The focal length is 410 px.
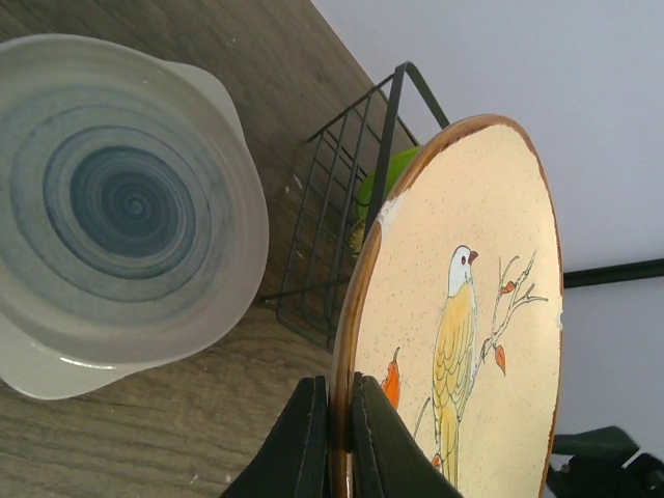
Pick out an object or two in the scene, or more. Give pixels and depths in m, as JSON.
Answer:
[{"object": "pale blue-ringed dish", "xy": [126, 208], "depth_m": 0.235}]

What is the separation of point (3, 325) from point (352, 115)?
406 millimetres

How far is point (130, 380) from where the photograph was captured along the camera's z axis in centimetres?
22.8

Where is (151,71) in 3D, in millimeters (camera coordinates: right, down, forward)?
(-115, -113, 251)

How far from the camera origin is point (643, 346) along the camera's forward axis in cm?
80.3

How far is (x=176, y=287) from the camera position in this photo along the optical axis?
0.824 ft

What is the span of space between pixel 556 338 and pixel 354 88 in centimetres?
39.2

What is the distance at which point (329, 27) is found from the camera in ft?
1.607

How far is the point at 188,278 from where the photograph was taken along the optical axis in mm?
258

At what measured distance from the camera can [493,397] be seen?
18.7 centimetres

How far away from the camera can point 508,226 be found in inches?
6.98

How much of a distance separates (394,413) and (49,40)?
0.248m

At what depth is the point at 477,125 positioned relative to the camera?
0.439 ft

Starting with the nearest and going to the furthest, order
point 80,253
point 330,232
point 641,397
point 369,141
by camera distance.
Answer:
point 80,253, point 330,232, point 369,141, point 641,397

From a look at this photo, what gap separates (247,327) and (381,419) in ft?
0.803

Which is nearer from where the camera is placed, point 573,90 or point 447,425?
point 447,425

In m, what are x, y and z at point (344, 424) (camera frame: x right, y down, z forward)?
(0.002, 0.031, 0.074)

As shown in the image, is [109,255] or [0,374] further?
[109,255]
